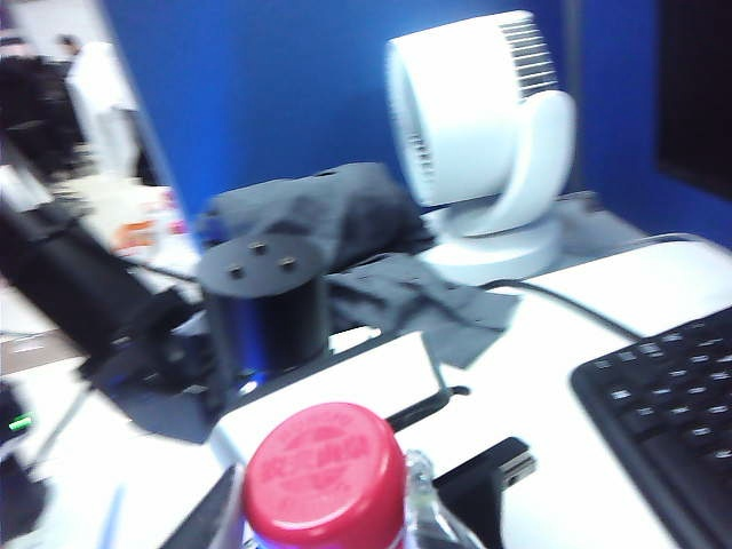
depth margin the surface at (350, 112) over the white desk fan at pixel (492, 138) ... 15.1 centimeters
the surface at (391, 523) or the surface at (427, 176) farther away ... the surface at (427, 176)
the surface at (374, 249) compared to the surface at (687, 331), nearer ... the surface at (687, 331)
